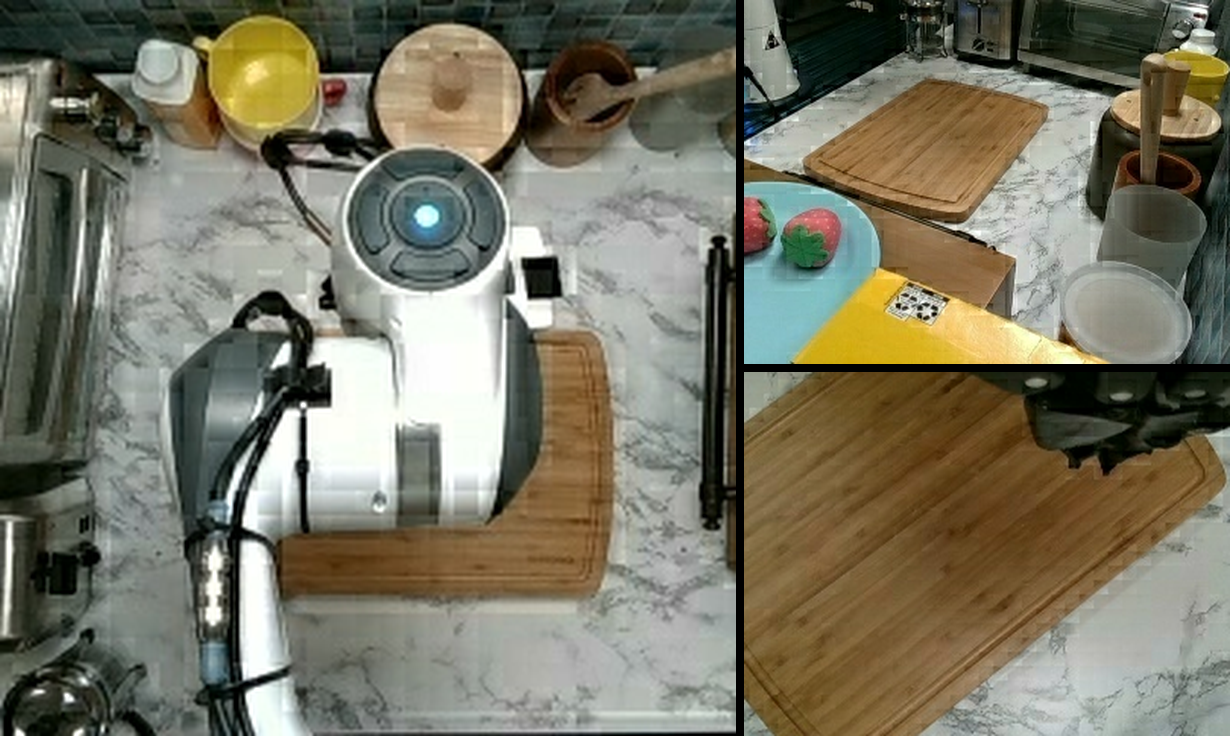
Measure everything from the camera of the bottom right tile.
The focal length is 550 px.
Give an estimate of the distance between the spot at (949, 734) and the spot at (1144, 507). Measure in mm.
Approx. 238 millimeters.
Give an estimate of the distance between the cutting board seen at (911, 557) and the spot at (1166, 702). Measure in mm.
Approx. 231 millimeters.
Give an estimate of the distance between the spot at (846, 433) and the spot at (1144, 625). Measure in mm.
Approx. 293 millimeters.
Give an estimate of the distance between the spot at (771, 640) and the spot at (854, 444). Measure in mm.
Approx. 172 millimeters.
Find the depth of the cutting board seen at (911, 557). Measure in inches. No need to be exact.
Approx. 18 inches.
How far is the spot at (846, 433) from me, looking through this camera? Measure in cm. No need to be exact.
Approx. 47 centimeters.
